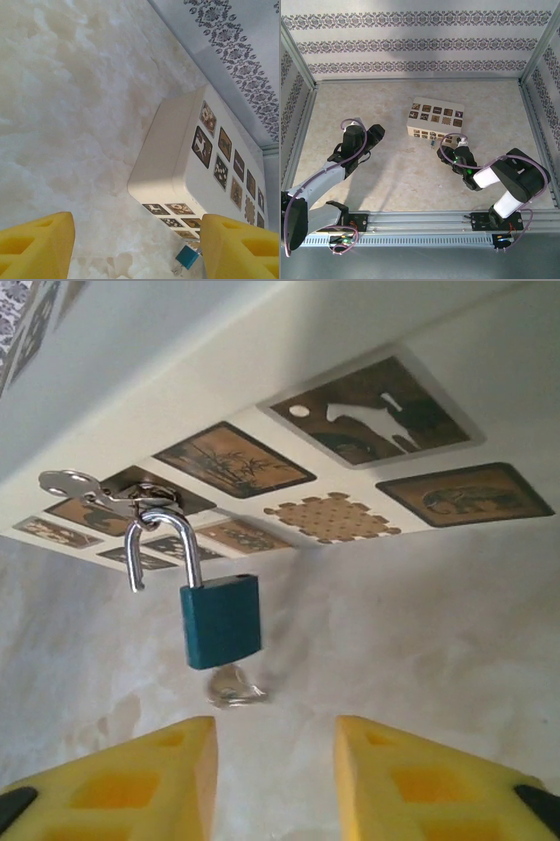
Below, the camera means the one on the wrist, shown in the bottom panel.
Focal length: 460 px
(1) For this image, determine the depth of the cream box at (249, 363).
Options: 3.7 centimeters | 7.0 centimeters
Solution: 7.0 centimeters
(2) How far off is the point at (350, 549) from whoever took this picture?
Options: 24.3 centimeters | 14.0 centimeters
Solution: 14.0 centimeters
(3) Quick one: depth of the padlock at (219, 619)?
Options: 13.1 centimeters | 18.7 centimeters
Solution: 13.1 centimeters
